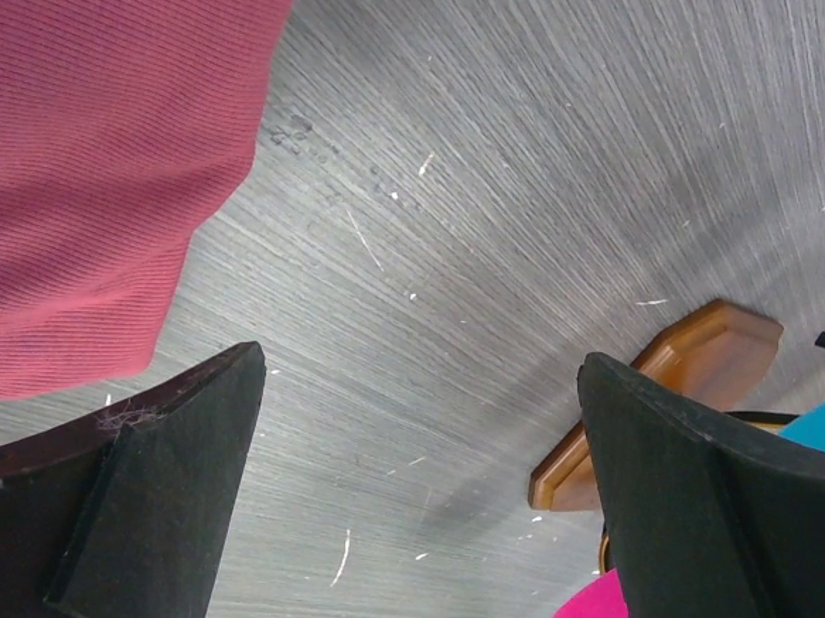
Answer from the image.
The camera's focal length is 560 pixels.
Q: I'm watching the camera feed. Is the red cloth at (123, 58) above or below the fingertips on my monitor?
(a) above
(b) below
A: a
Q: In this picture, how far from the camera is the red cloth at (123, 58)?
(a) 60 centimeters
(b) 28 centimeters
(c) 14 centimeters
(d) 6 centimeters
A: c
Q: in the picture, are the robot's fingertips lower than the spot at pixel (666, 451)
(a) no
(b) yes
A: a
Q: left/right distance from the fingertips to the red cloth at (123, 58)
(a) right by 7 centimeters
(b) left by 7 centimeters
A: b
